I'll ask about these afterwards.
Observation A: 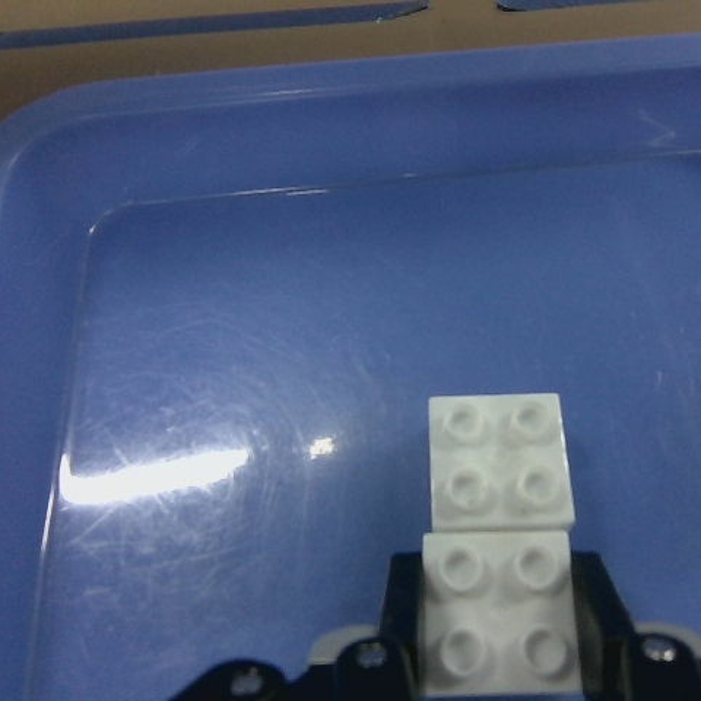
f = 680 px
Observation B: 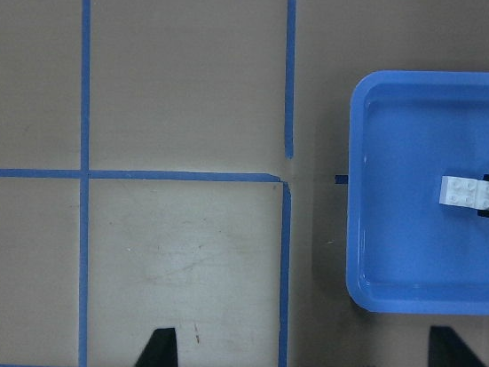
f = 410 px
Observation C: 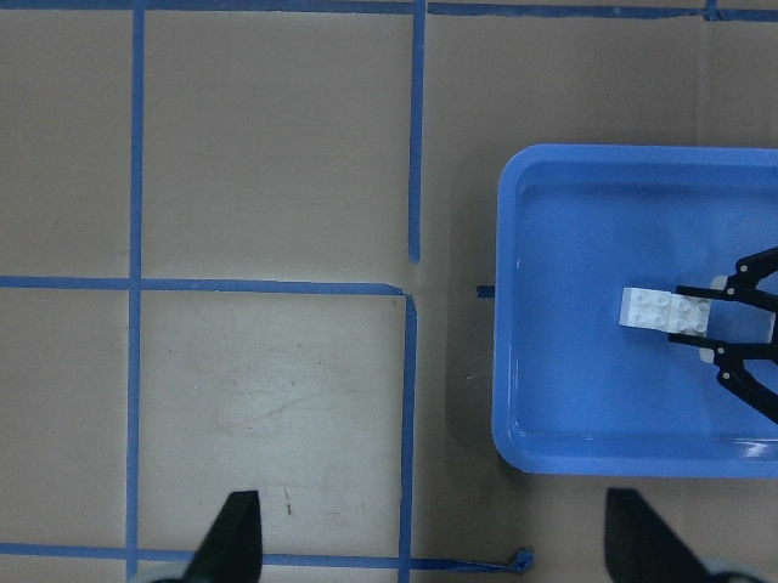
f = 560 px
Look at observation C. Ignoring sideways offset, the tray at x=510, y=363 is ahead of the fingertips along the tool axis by 29.3 centimeters.
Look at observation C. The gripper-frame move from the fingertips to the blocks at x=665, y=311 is 20.8 centimeters right, 0.9 centimeters up and 30.5 centimeters forward.
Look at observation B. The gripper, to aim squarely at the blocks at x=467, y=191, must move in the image up.
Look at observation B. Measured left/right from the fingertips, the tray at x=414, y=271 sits 15.1 centimeters right.
